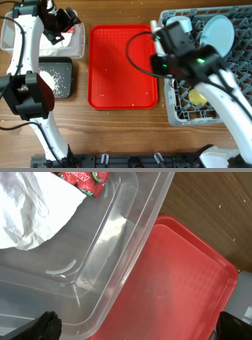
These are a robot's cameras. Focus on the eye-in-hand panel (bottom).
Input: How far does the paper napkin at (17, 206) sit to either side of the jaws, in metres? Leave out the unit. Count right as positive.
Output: -0.11
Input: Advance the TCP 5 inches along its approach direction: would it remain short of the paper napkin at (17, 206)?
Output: no
